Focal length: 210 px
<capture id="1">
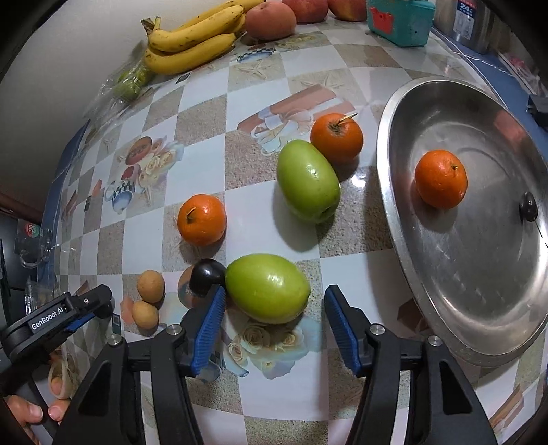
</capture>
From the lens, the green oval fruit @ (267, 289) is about 106 mm away.
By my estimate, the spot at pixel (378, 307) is 116 mm from the camera.
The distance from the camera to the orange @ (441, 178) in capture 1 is 91 mm.
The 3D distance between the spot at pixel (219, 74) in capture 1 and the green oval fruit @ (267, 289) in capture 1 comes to 256 mm.
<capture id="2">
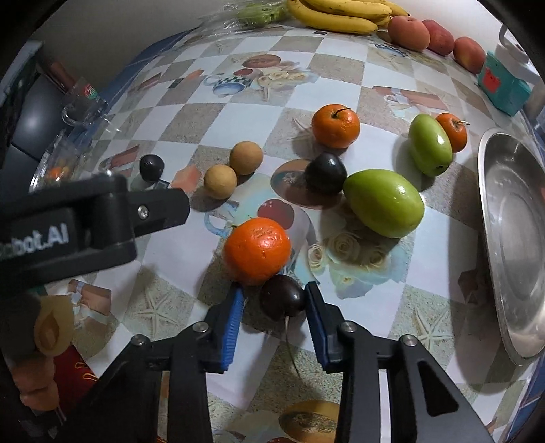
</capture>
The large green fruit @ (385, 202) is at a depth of 102 mm.
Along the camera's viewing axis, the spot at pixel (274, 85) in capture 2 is 183 mm out.
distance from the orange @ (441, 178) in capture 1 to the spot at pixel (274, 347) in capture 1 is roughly 151 mm
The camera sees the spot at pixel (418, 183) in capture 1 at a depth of 108 mm.
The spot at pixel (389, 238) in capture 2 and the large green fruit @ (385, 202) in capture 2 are 35 mm apart.
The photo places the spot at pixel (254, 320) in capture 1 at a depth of 135 mm.
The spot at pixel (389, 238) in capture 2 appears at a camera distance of 125 mm.
